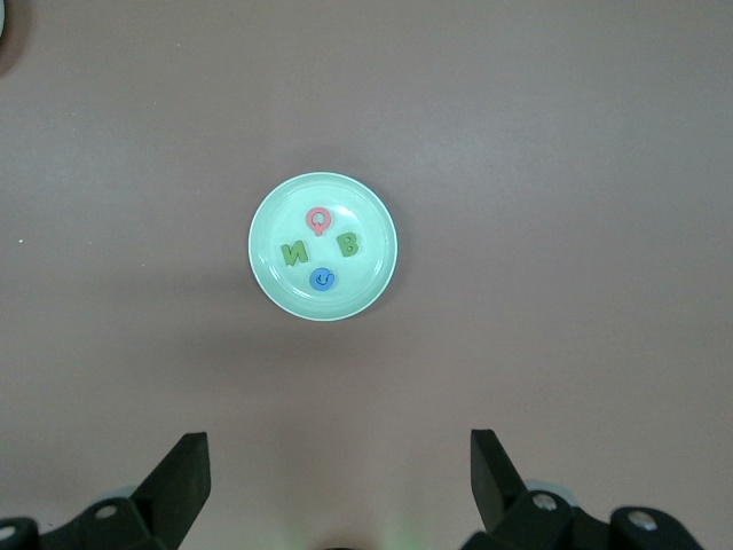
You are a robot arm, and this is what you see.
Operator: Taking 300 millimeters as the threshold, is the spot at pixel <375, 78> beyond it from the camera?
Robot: yes
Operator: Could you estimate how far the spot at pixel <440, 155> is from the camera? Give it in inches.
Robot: 23.3 inches
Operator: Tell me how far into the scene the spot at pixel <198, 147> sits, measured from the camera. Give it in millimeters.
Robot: 598 millimeters
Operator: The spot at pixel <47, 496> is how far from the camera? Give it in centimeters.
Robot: 68.3 centimeters
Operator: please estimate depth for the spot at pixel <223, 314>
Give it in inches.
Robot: 24.9 inches
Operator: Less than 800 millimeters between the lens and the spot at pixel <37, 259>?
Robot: yes
